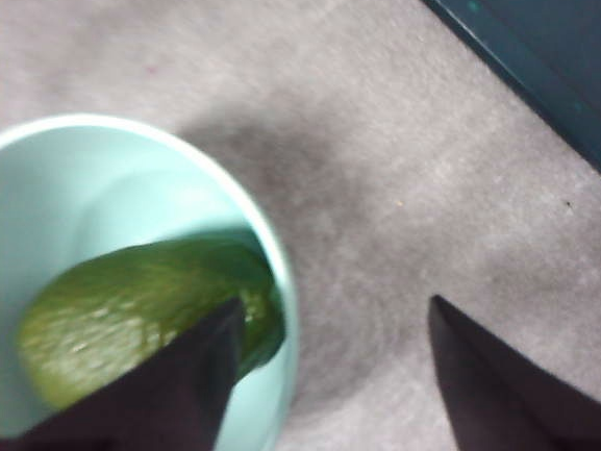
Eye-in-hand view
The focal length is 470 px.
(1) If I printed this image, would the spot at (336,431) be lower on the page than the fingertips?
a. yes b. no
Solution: a
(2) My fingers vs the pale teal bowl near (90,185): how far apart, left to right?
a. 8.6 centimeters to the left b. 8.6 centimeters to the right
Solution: a
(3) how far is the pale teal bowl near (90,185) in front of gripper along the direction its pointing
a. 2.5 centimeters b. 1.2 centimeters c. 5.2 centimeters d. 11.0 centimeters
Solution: c
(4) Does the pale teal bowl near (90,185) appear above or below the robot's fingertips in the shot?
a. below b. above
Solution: b
